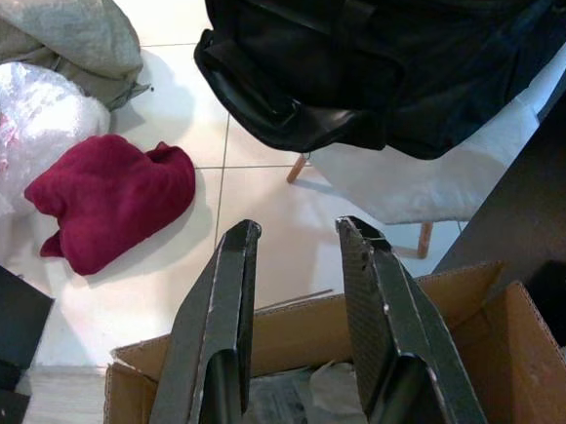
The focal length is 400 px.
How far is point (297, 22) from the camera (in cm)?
46.7
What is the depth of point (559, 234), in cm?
36.0
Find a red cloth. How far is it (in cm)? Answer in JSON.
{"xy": [113, 195], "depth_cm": 82.7}
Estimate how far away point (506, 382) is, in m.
0.433
